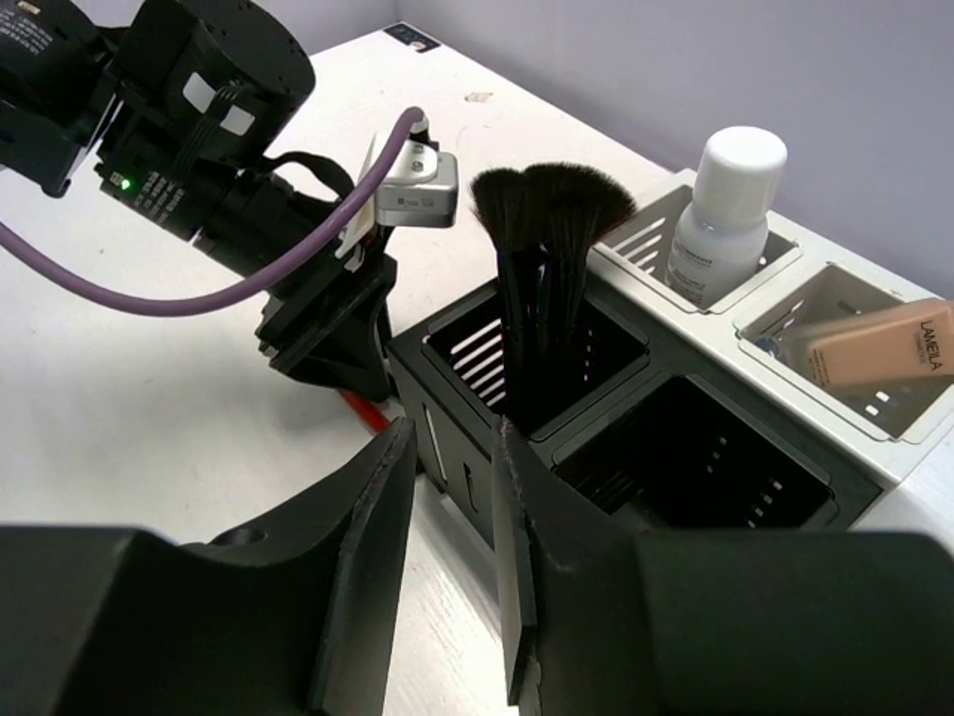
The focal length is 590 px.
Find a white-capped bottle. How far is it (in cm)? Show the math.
Pixel: (720, 237)
Opposite edges: (691, 203), (767, 231)
Apparent size = sqrt((767 - 691)**2 + (231 - 203)**2) = 81 px
True size ~ 3.8 cm
Distance = focal length * true size / apparent size = 590 * 3.8 / 81 = 27.7 cm
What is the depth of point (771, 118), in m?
0.475
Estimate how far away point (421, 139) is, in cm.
30.3
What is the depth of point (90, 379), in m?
0.458
